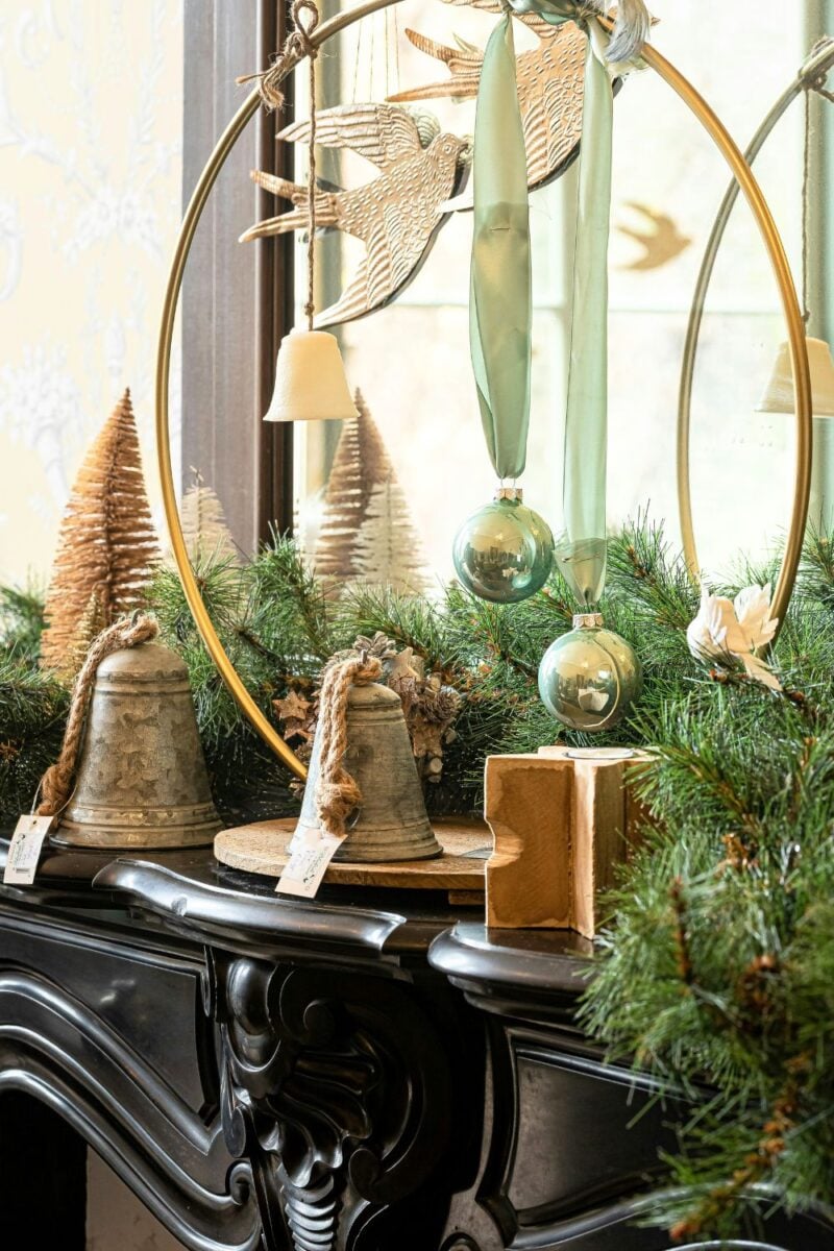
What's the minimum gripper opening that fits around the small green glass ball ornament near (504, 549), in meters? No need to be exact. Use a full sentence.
The span of the small green glass ball ornament near (504, 549) from edge to edge is 0.08 m.
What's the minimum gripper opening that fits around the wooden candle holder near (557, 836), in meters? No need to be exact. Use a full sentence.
The span of the wooden candle holder near (557, 836) from edge to edge is 0.11 m.
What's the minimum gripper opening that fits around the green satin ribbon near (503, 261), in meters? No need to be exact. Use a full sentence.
The span of the green satin ribbon near (503, 261) from edge to edge is 0.04 m.
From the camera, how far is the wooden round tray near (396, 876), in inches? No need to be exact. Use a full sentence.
Seen from the camera, the wooden round tray near (396, 876) lies at a depth of 54 in.
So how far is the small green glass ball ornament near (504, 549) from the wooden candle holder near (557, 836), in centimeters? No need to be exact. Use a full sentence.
Going straight from the small green glass ball ornament near (504, 549) to the wooden candle holder near (557, 836) covers 21 cm.
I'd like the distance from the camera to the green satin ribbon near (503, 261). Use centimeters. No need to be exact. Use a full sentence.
In camera coordinates, the green satin ribbon near (503, 261) has a depth of 144 cm.
